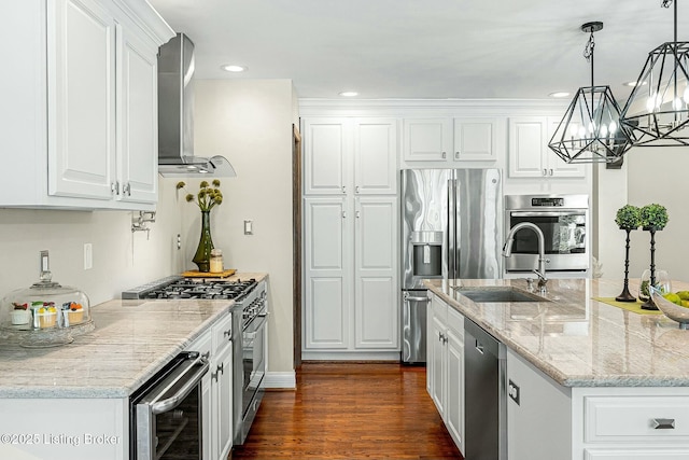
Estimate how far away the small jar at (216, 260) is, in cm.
407.0
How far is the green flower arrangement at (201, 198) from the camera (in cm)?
423.0
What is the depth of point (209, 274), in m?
3.97
